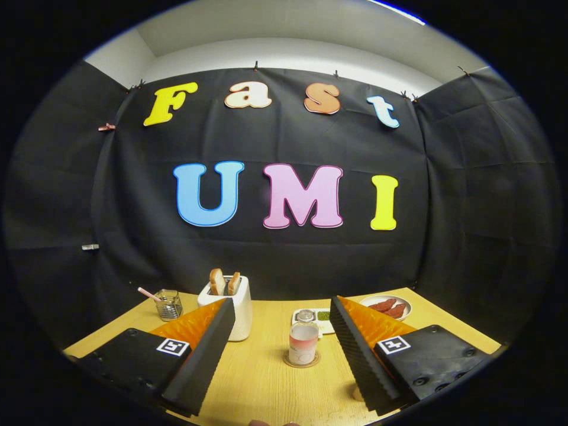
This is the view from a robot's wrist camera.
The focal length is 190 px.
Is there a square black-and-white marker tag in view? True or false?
True
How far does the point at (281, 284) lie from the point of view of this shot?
0.757m
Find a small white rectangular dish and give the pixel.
(320, 317)
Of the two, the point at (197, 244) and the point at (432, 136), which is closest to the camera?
The point at (197, 244)
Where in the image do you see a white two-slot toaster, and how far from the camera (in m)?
(239, 310), 0.384m
